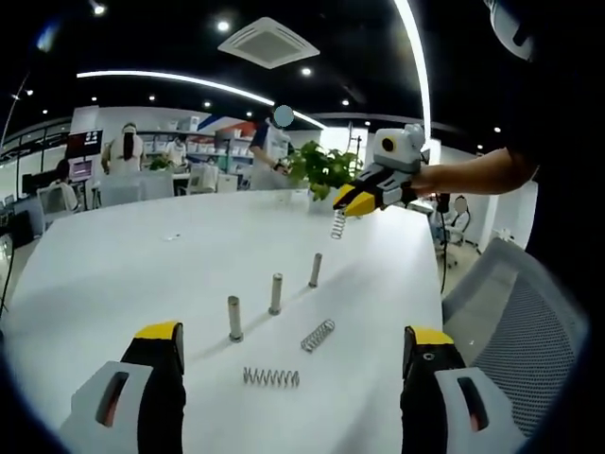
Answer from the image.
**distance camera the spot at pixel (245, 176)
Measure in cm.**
Looks like 438.0 cm.

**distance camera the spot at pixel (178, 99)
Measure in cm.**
Looks like 345.8 cm.

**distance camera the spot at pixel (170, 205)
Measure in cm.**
Looks like 76.3 cm.

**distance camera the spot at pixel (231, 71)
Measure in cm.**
Looks like 282.4 cm.

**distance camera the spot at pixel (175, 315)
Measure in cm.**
Looks like 20.5 cm.

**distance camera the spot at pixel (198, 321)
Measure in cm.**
Looks like 20.8 cm.

